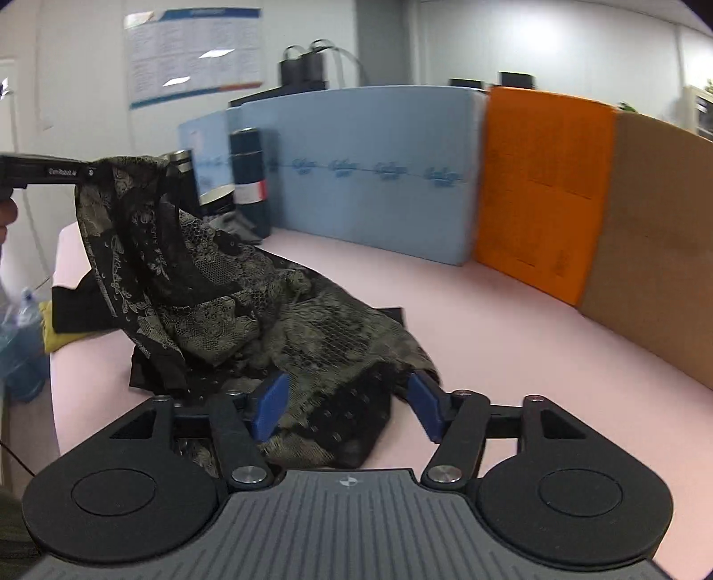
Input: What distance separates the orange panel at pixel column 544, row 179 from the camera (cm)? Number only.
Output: 38.4
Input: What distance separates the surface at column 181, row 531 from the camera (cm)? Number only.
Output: 3.9
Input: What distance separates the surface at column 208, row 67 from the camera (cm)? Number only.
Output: 215.4
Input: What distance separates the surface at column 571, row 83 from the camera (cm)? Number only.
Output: 282.5
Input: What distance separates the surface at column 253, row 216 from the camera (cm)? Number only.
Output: 67.1
